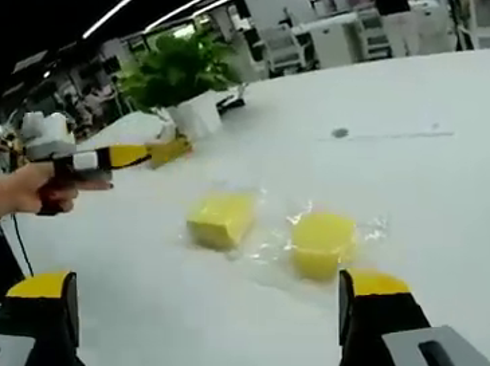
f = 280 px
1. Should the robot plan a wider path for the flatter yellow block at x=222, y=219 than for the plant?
no
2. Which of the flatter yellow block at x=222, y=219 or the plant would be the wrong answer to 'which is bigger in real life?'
the flatter yellow block
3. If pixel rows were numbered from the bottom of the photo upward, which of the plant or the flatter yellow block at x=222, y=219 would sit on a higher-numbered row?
the plant
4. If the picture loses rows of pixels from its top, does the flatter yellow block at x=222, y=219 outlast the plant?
yes
